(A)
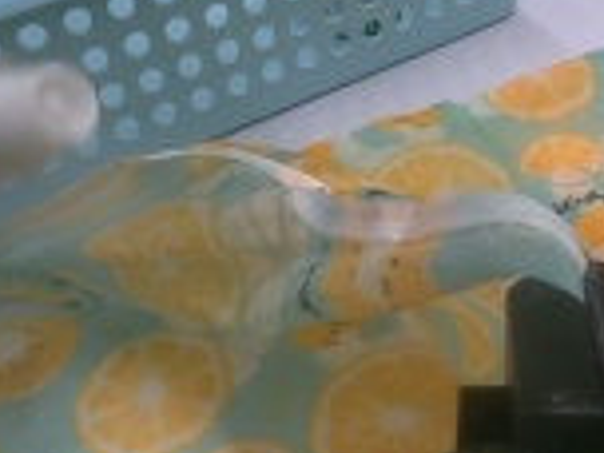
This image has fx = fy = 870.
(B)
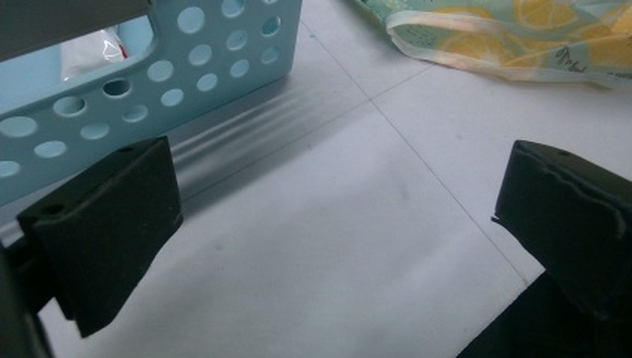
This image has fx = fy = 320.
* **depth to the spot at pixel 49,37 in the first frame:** 0.311 m
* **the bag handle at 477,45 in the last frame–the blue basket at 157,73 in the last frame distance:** 0.170 m
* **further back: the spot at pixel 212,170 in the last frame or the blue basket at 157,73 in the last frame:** The spot at pixel 212,170 in the last frame
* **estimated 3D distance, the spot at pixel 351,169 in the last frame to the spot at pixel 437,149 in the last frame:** 0.045 m
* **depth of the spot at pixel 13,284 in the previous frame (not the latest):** 0.294 m
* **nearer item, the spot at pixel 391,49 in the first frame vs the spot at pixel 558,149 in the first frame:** The spot at pixel 558,149 in the first frame
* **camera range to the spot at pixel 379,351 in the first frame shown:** 0.245 m
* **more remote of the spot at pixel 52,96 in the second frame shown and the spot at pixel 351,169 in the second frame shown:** The spot at pixel 351,169 in the second frame shown
